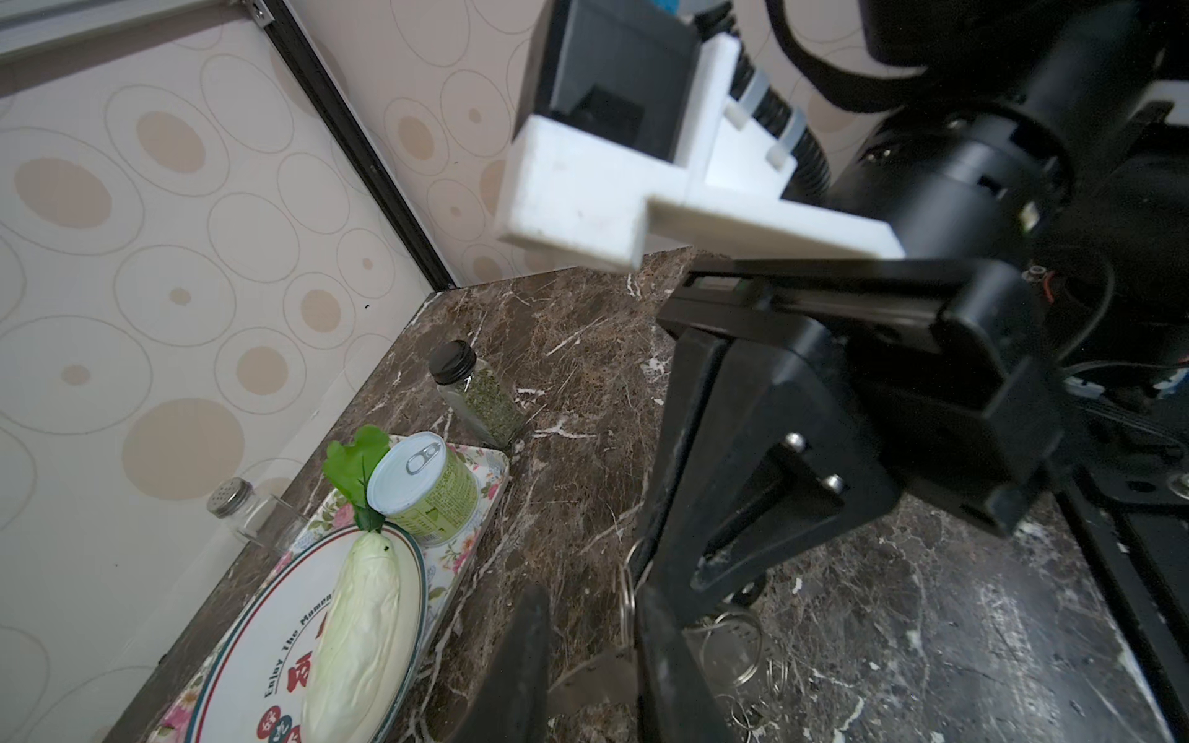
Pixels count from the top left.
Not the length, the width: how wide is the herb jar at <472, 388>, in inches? The herb jar at <472, 388>: about 2.1 in.
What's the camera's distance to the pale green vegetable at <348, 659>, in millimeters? Estimated at 280 mm.
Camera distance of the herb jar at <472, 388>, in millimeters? Around 382 mm.
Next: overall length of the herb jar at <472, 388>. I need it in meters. 0.113 m, roughly.
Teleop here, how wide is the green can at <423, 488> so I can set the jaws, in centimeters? My estimate is 9.4 cm.
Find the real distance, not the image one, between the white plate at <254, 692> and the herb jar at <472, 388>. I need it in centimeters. Roughly 27.8 cm in a straight line.
